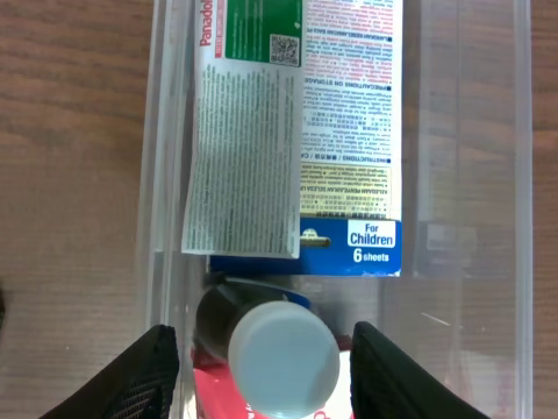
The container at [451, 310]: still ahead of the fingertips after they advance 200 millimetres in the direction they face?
nope

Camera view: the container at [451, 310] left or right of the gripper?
right

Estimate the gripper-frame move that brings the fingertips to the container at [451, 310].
right: 121 millimetres, down: 83 millimetres, forward: 108 millimetres

